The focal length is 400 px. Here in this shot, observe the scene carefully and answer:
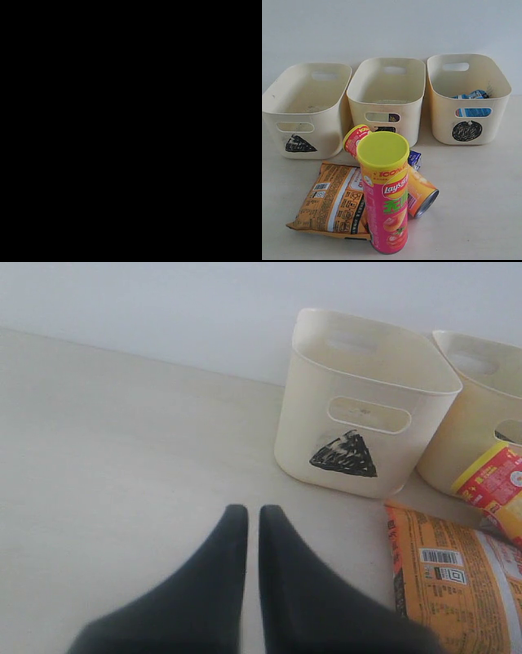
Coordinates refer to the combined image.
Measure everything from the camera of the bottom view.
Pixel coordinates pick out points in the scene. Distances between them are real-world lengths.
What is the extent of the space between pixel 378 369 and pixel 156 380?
0.342 meters

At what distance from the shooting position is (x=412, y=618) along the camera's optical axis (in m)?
0.303

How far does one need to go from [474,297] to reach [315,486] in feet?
1.239

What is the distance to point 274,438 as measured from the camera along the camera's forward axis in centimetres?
54.5

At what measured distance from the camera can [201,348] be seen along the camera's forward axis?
0.672m

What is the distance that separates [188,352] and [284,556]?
63.0 cm

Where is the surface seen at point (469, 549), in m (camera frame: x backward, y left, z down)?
(-0.355, -0.184, 0.096)

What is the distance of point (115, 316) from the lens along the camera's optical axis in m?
0.659

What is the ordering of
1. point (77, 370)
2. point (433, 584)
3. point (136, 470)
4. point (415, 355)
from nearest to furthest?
point (433, 584)
point (136, 470)
point (415, 355)
point (77, 370)

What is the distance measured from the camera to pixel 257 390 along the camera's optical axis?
66.4 cm

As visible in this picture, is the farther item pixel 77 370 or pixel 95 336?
pixel 95 336

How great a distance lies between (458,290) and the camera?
58.3cm

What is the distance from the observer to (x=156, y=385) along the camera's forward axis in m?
0.616

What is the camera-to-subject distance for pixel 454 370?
450 millimetres

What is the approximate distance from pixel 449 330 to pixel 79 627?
610 millimetres

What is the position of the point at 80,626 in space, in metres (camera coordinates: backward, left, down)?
(-0.283, 0.124, 0.130)

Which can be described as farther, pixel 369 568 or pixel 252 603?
pixel 369 568

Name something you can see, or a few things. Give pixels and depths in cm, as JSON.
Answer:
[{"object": "packet", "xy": [456, 575], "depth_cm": 32.7}]
